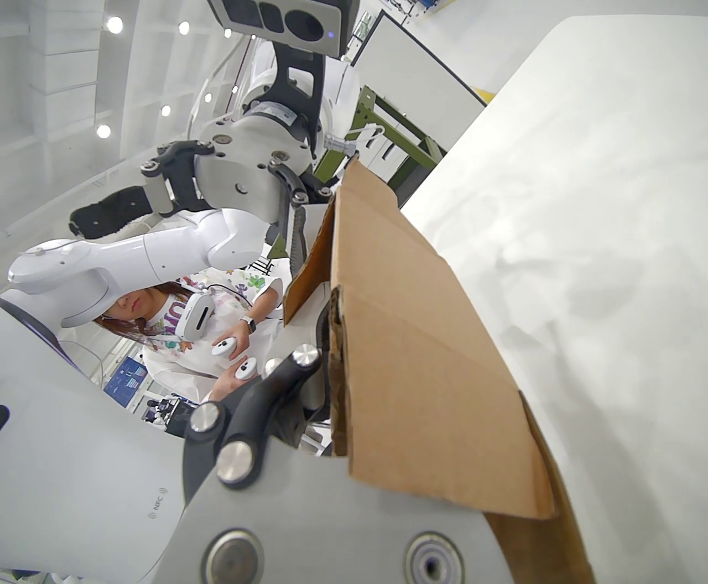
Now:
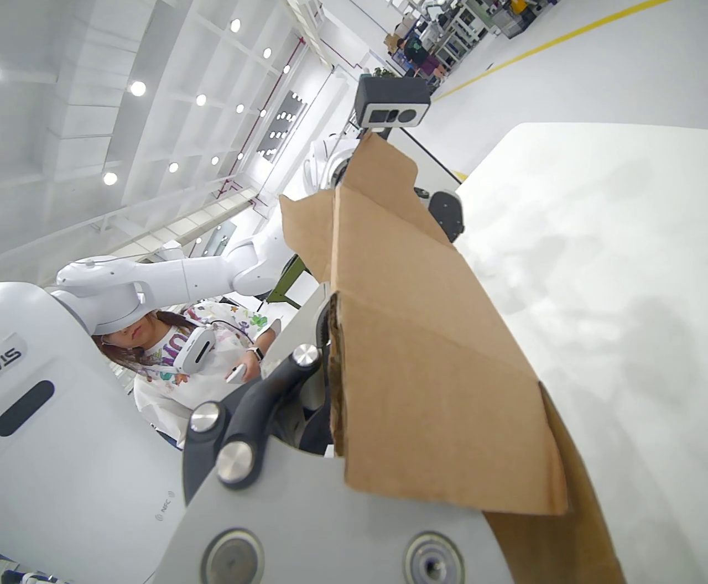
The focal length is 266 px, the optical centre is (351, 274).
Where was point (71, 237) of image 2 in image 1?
[78, 198]
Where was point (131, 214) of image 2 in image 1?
[133, 168]
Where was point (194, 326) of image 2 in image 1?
[191, 293]
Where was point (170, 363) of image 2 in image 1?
[172, 331]
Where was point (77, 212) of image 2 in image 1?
[78, 171]
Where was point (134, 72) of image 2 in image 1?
[108, 6]
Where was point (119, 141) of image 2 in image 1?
[105, 88]
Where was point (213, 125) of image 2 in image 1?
[201, 56]
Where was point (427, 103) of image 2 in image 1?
out of view
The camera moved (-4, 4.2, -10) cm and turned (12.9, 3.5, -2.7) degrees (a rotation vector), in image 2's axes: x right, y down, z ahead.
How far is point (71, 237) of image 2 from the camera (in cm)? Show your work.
Match in image 1: (78, 198)
Lens distortion: too large to triangulate
Depth by eye ≈ 376.7 cm
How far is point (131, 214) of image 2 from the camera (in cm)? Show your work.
Match in image 1: (133, 168)
Lens distortion: too large to triangulate
Depth by eye ≈ 457.0 cm
